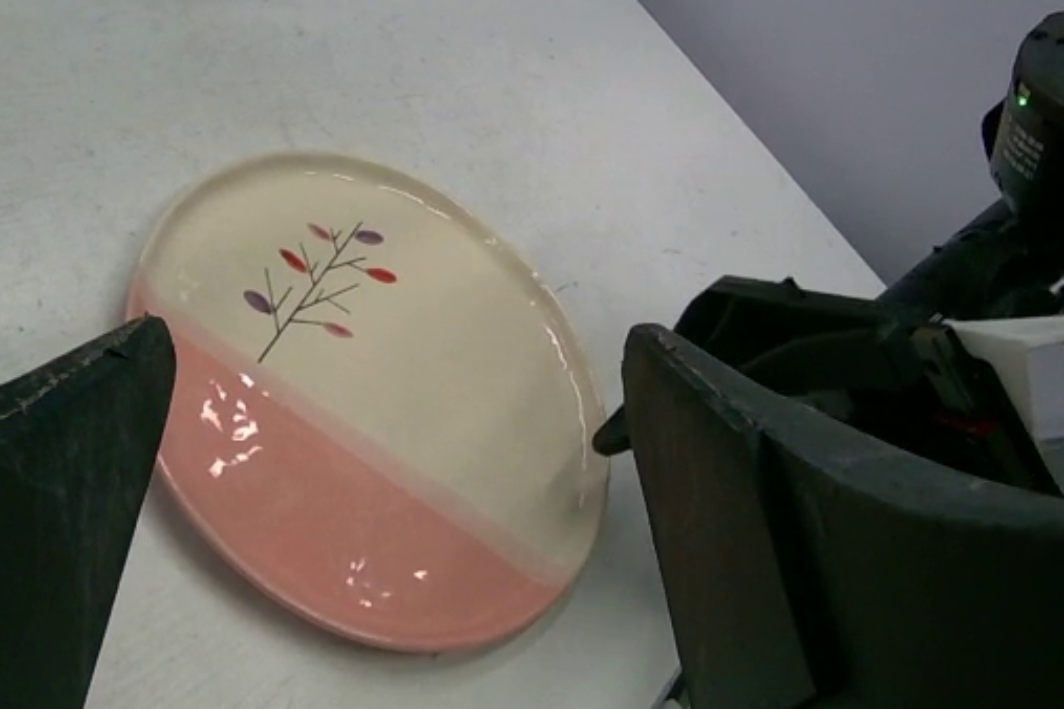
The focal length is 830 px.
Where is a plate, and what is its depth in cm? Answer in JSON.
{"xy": [385, 416], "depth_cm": 32.0}
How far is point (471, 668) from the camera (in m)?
0.282
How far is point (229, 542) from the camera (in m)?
0.255
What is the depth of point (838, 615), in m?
0.071
